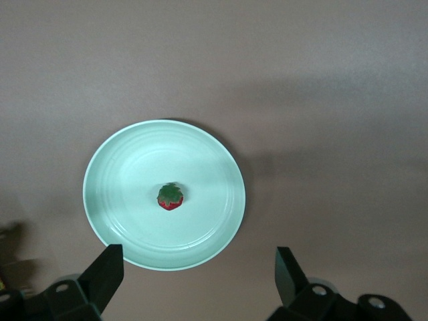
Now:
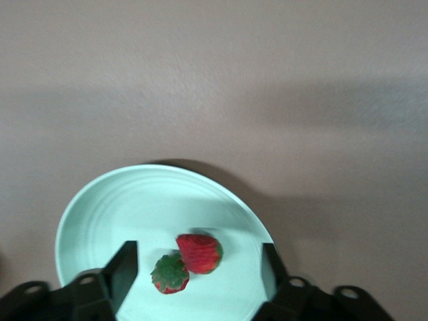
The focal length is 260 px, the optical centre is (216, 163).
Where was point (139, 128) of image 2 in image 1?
[132, 101]
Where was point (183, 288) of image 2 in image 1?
[180, 204]
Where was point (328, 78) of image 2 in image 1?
[249, 54]
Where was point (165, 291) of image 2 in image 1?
[169, 207]
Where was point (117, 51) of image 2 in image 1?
[110, 49]
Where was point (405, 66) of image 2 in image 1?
[289, 43]
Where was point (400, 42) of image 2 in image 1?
[284, 30]
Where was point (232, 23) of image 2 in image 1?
[186, 24]
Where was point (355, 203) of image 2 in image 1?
[277, 129]
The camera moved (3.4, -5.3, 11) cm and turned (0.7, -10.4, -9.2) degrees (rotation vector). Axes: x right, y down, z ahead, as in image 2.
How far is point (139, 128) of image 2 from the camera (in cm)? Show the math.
Match in image 1: (132, 101)
Lens distortion: small
Corrected for the turn = (132, 101) rotated by (-0.7, 10.4, 9.2) degrees = (192, 98)
Parallax in x = 192 − 139 = 53 px
Pixels from centre = 192 − 216 = -24 px
Depth = (focal length × move right − pixels from centre × move ahead) / parallax = (260 × 3.4 − (-24) × 11) / 53 = (884 − (-264)) / 53 = 1148 / 53 = 21.7 cm
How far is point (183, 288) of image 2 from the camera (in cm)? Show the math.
Match in image 1: (180, 204)
Lens distortion: small
Corrected for the turn = (180, 204) rotated by (-0.7, 10.4, 9.2) degrees = (221, 204)
Parallax in y = 204 − 288 = -84 px
Pixels from centre = 204 − 163 = 41 px
Depth = (focal length × move down − pixels from centre × move ahead) / parallax = (260 × (-5.3) − 41 × 11) / (-84) = (-1378 − 451) / (-84) = -1829 / (-84) = 21.8 cm
